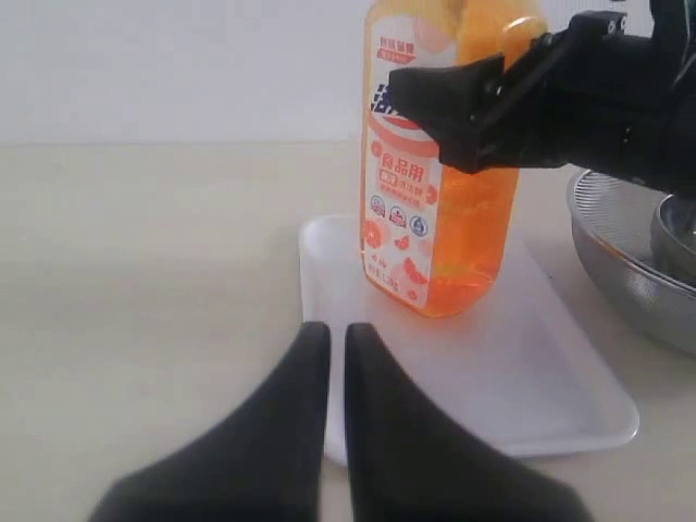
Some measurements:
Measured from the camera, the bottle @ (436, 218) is 320 mm away.
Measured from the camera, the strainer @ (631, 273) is 342 mm away.
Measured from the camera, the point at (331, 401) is 333 mm away.
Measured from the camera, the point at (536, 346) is 376 mm away.
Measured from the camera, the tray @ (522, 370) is 359 mm away.
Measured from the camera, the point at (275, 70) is 618 mm away.
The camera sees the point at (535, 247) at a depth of 480 mm.
